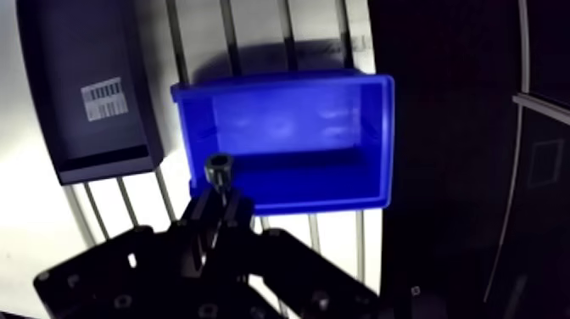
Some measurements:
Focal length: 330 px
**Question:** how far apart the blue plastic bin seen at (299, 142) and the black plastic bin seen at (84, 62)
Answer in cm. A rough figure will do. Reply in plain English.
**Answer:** Around 23 cm, point to point.

